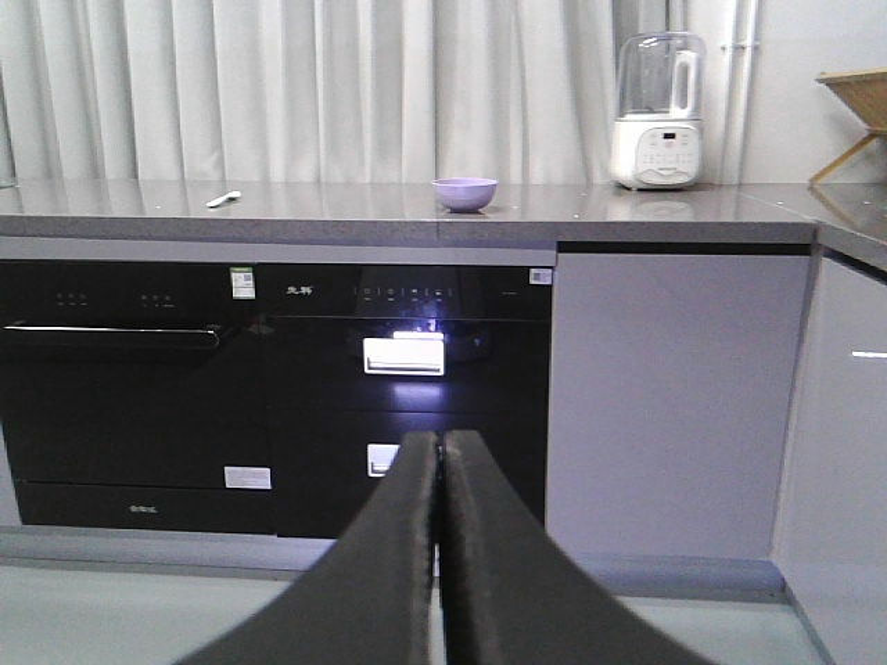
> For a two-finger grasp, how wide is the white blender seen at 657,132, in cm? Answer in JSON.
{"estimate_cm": 19.6}
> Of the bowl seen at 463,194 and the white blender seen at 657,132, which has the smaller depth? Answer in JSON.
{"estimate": "bowl"}
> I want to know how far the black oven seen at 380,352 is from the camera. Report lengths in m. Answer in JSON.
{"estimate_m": 1.393}
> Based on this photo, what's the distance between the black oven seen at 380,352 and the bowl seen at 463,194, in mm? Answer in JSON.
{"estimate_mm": 358}
